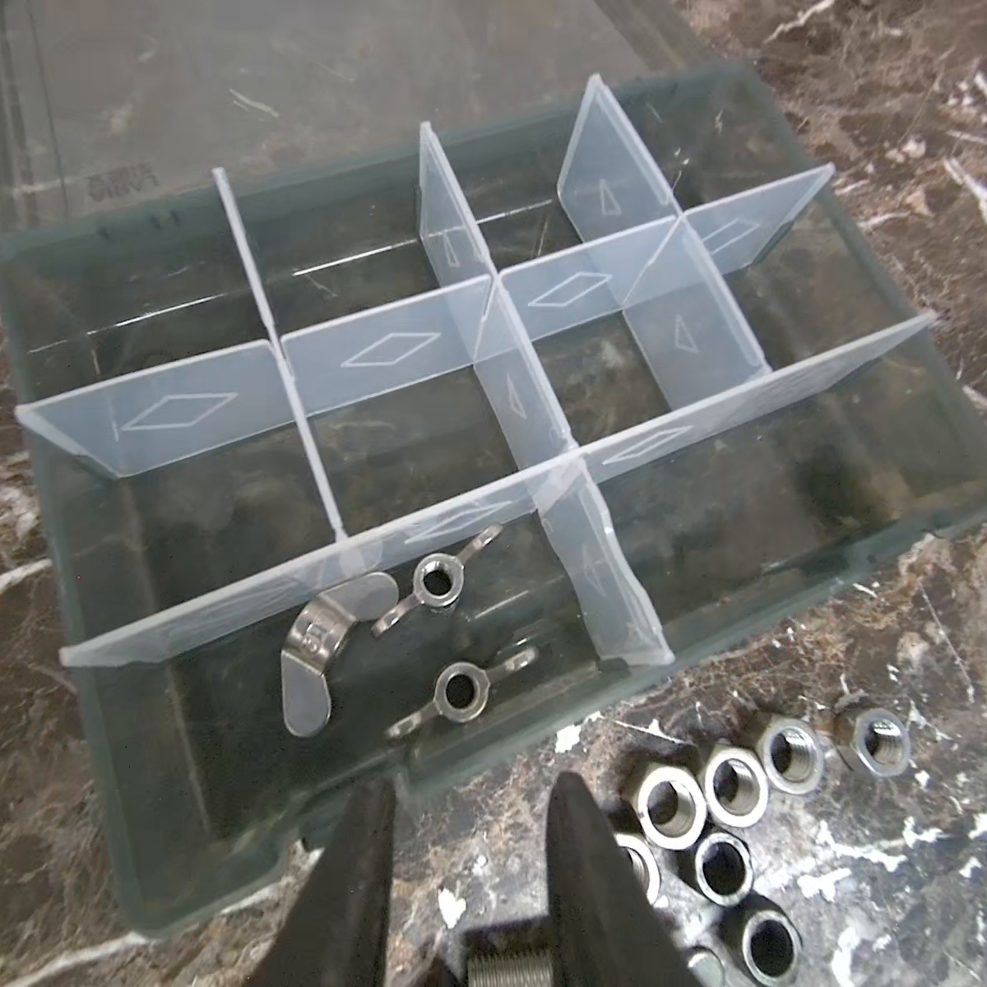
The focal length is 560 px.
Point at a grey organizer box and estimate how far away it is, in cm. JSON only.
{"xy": [390, 409], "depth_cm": 22.5}
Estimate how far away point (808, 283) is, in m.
0.237
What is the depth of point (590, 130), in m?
0.219
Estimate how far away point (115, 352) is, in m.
0.219
